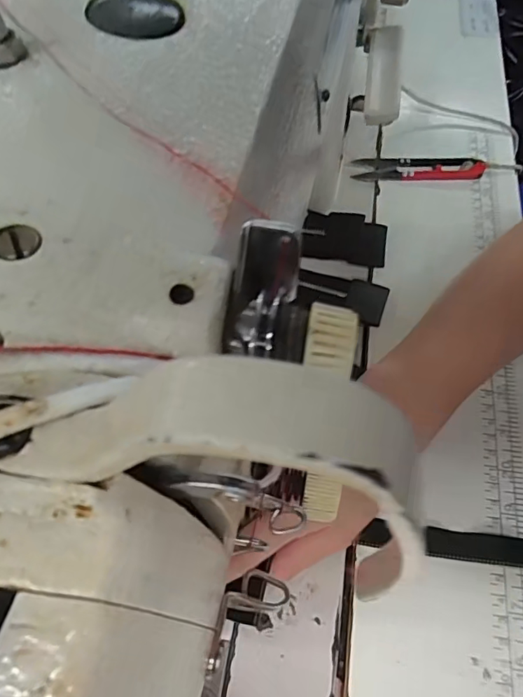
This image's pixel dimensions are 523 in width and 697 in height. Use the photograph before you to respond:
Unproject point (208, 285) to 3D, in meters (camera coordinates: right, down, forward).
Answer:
(-0.008, -0.010, 0.086)

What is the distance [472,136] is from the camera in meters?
0.436

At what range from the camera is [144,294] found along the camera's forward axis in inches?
3.34

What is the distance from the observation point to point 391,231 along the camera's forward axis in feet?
1.250

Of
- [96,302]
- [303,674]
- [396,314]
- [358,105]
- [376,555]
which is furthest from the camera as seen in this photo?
[358,105]

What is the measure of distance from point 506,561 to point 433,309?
145mm

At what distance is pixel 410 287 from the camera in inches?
13.82

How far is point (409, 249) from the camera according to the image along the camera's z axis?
37.2 cm

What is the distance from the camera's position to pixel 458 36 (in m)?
0.509

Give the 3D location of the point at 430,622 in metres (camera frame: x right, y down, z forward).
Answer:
(0.084, 0.137, 0.250)

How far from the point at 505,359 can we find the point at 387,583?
143mm

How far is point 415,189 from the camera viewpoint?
40.3 cm

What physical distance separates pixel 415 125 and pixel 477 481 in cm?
30.8

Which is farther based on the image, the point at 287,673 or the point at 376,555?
the point at 376,555

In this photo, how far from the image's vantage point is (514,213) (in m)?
0.388

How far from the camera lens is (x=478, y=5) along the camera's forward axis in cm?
53.9

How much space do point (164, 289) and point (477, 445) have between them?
0.858 ft

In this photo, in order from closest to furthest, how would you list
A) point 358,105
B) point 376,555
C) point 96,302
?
point 96,302, point 376,555, point 358,105

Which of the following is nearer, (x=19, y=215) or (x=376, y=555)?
(x=19, y=215)

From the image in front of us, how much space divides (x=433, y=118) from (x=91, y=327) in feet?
1.460

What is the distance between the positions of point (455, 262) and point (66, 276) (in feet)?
1.088

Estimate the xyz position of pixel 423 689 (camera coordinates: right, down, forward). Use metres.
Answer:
(0.077, 0.161, 0.236)

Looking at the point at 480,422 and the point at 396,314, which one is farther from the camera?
the point at 396,314
